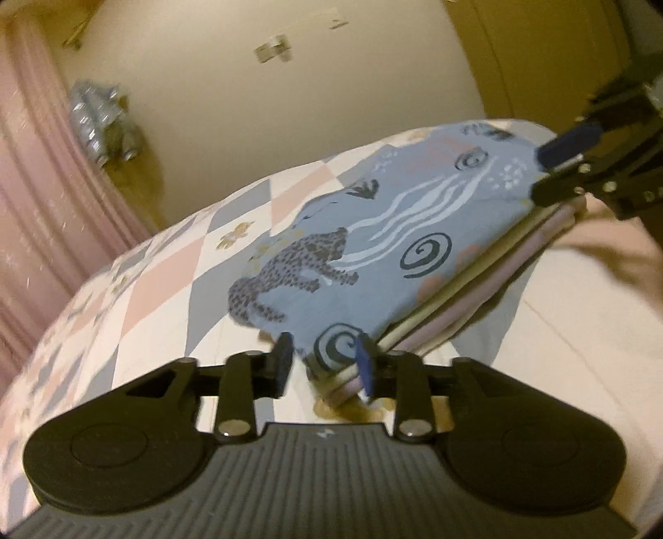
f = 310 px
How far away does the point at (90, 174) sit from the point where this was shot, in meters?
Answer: about 1.255 meters
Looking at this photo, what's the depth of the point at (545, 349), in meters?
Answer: about 0.145 meters
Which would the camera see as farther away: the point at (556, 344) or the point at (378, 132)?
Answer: the point at (378, 132)
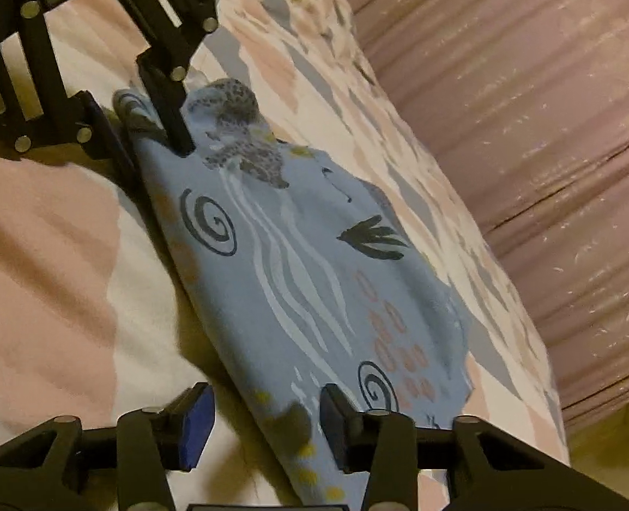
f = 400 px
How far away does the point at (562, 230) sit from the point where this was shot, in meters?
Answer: about 1.525 meters
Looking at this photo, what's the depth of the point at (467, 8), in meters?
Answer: about 1.466 meters
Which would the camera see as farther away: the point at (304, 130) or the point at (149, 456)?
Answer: the point at (304, 130)
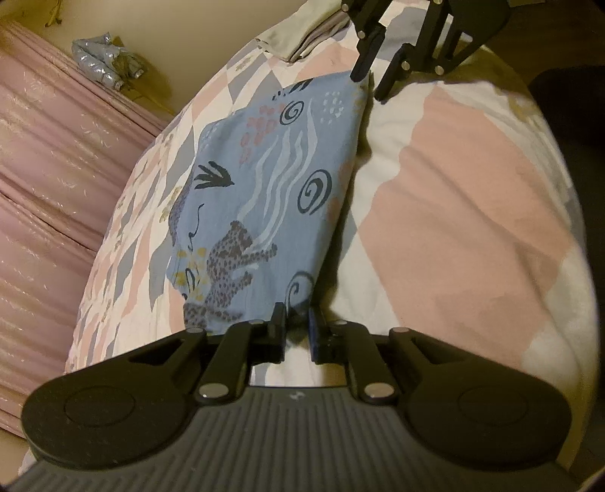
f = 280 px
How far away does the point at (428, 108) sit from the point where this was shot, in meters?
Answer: about 0.160 meters
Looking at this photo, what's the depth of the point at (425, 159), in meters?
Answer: about 0.147 meters
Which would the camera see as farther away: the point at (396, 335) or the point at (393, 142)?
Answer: the point at (393, 142)
